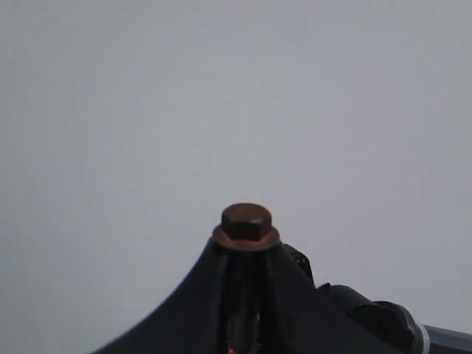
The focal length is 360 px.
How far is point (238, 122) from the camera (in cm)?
56.8
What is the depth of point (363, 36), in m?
0.562
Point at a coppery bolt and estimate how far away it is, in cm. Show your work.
Location: (245, 220)
Opposite edges: (221, 219), (271, 223)
Apparent size = √((271 - 221)² + (223 - 219)²) = 50 px
Physical size ≈ 1.5 cm
Distance = focal length × physical size / apparent size = 360 × 1.5 / 50 = 10.8 cm
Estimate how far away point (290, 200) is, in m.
0.585
